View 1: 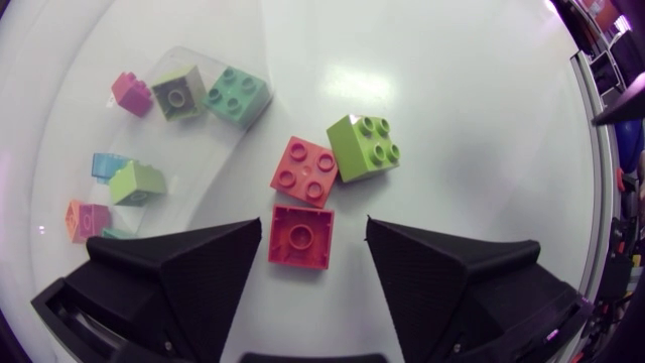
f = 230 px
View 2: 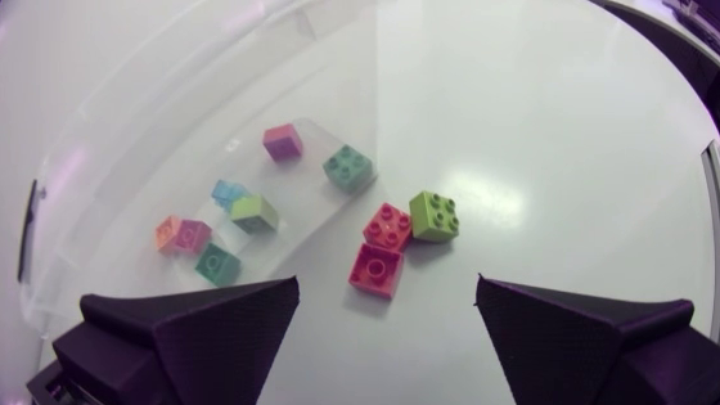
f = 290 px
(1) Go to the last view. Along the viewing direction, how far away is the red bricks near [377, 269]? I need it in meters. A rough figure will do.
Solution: 0.21
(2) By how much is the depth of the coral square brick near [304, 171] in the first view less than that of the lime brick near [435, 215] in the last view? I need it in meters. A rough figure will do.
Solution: 0.08
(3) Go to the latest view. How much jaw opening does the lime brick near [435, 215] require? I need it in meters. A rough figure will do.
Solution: 0.04
